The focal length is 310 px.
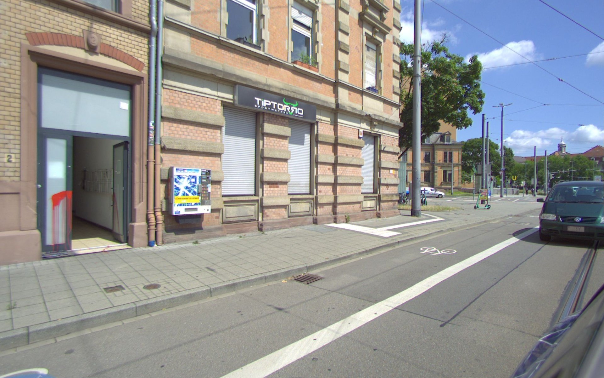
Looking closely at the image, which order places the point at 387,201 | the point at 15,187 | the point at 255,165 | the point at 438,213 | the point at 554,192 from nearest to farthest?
the point at 15,187
the point at 255,165
the point at 554,192
the point at 387,201
the point at 438,213

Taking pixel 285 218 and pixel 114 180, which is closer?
pixel 114 180

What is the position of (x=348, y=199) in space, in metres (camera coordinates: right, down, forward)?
(1.85, 0.49, 11.38)

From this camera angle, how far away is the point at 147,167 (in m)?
6.70

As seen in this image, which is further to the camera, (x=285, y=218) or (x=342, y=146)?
(x=342, y=146)

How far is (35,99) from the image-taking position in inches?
216

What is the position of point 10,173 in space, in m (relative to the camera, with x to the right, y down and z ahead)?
(-4.82, -0.19, 5.24)

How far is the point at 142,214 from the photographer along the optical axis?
6659mm

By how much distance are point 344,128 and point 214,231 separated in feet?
19.7

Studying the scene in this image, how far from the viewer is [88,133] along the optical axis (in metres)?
6.20

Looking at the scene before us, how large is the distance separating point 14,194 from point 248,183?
16.3 ft

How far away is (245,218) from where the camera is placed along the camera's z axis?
28.2 feet

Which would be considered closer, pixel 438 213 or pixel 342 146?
pixel 342 146

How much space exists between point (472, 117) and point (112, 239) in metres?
20.6

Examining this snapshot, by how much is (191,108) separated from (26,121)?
306 centimetres

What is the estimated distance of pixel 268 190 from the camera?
9.09 metres

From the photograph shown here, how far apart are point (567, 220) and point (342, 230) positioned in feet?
19.4

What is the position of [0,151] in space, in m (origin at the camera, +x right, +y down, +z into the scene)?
(-4.91, -0.54, 5.15)

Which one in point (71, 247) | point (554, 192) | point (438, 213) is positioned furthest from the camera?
point (438, 213)

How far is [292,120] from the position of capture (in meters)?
10.1

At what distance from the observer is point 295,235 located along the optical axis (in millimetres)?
8252

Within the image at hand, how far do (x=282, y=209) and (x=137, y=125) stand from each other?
4.50 meters

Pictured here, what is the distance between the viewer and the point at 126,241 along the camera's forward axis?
22.5 feet
